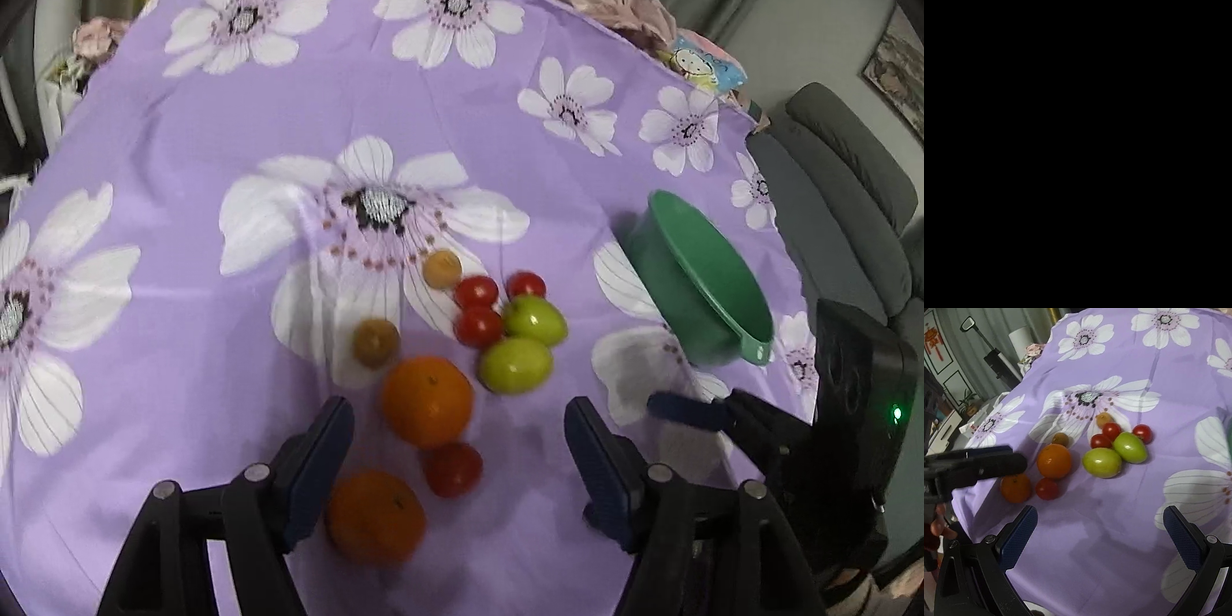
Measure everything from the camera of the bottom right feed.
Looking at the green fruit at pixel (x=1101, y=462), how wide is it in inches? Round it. 2 inches
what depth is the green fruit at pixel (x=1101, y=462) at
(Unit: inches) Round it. 7 inches
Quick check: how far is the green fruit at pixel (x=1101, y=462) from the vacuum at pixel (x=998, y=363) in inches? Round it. 56 inches
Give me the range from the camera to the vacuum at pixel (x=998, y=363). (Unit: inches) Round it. 36 inches
